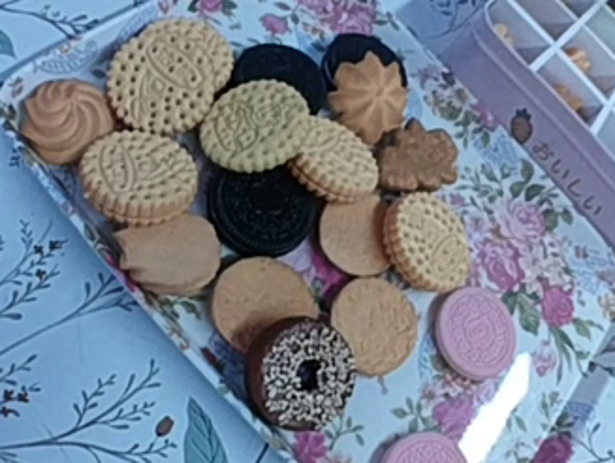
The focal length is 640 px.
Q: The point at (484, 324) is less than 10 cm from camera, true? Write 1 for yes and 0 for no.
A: 0
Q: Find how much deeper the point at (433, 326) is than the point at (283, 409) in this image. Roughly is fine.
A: About 6 cm further away.
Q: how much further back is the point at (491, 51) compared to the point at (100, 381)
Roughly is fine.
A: Close to 9 cm.
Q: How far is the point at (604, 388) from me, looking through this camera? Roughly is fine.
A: Close to 29 cm.
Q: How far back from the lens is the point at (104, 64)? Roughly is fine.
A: About 28 cm.
